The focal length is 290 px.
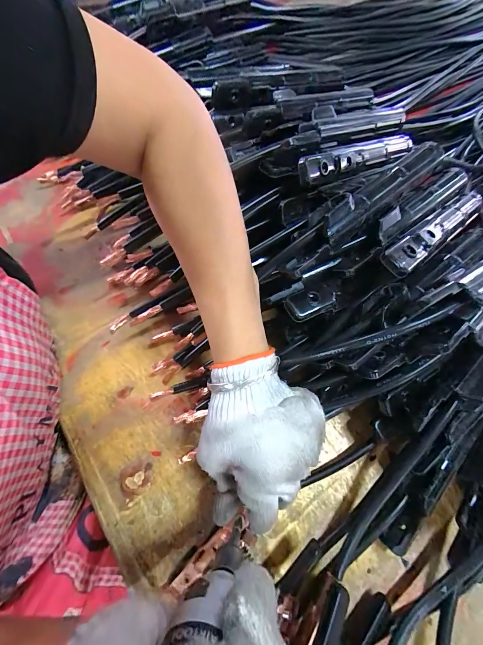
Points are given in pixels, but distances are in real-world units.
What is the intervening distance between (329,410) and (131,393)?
0.200m

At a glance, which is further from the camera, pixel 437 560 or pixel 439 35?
pixel 439 35

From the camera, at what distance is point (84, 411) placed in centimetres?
29.7

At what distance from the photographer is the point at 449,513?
0.913 ft

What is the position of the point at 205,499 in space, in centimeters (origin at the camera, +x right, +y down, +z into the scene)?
(-3.3, 16.6, 27.3)

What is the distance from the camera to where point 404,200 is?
26.4cm

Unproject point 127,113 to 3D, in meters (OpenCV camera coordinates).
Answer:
(-0.072, -0.131, 0.180)

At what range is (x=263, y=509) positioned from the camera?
7.86 inches

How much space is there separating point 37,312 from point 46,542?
0.251 meters

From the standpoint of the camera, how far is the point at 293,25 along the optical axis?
0.546 m

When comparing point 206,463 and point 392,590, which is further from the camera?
point 392,590

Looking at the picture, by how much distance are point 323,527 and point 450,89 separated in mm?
738

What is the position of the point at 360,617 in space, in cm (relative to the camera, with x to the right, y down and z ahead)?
(9.8, 24.3, 24.1)

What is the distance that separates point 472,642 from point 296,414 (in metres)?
0.250

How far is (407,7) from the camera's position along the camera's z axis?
59.8cm

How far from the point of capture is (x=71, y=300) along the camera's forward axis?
1.139 ft

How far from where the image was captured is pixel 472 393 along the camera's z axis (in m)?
0.242

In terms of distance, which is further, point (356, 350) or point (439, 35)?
point (439, 35)

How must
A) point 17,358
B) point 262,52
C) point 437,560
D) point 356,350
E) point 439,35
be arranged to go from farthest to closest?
point 439,35 > point 262,52 > point 437,560 > point 356,350 > point 17,358

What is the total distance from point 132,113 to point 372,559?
401 millimetres

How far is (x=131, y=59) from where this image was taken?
17.6 centimetres

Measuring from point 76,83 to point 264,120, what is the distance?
0.636ft

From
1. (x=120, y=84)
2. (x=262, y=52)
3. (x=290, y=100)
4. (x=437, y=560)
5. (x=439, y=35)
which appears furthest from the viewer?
(x=439, y=35)
